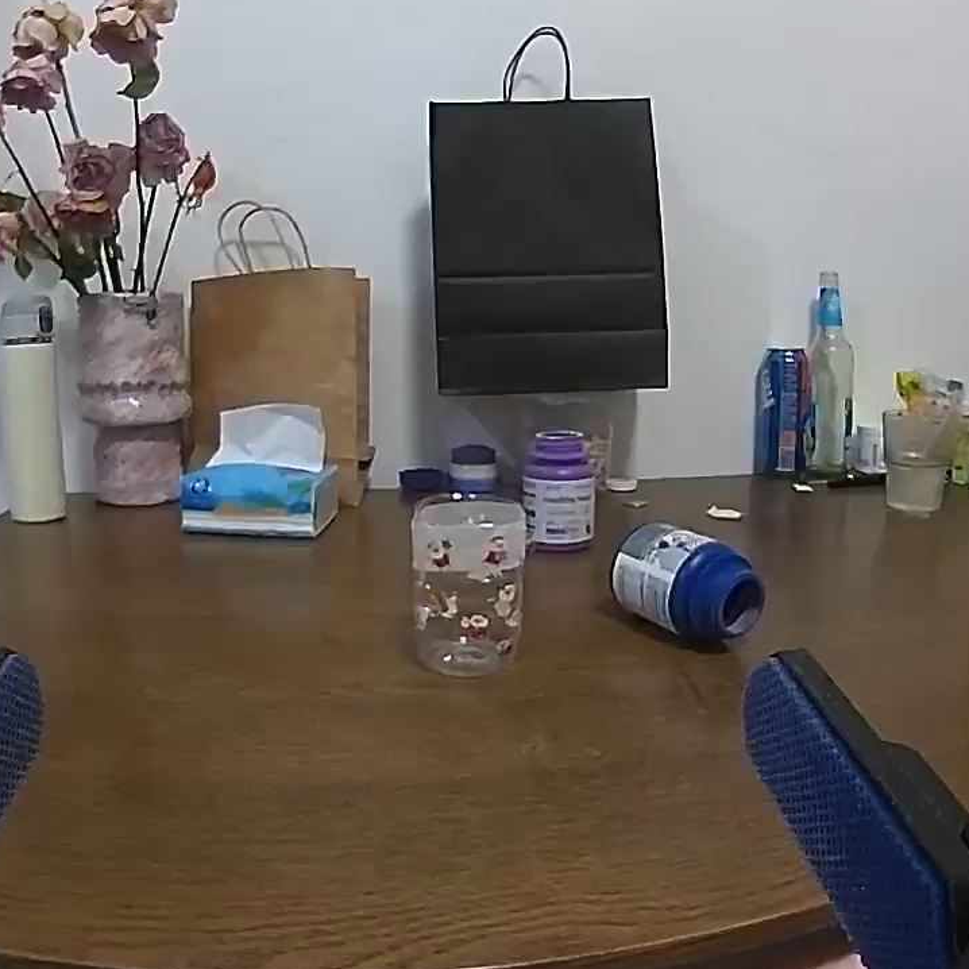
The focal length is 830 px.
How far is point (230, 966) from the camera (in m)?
0.217
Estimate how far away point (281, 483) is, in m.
0.756
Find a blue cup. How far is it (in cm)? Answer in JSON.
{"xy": [687, 593], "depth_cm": 45.9}
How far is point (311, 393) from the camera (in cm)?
90.6
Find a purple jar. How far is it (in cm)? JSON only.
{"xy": [562, 491], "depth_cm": 68.9}
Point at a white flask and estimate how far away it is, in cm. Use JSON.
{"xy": [35, 417], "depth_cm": 80.3}
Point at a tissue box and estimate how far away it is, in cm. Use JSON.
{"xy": [262, 491], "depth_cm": 75.4}
